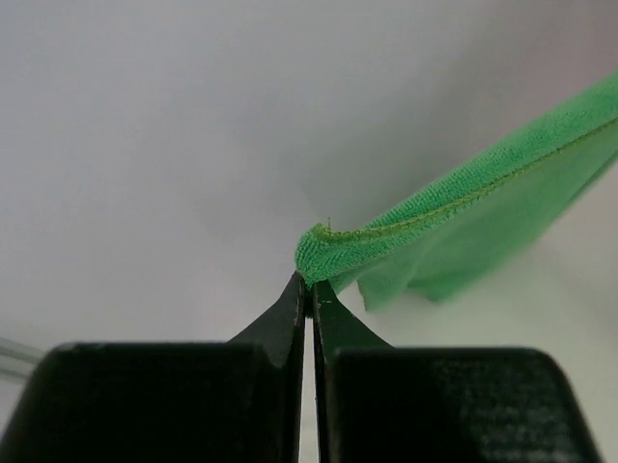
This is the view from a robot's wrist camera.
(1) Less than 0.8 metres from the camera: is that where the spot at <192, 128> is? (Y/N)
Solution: Y
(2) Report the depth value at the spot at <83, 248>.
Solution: 0.381 metres
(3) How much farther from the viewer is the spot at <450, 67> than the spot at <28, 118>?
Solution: 0.105 metres
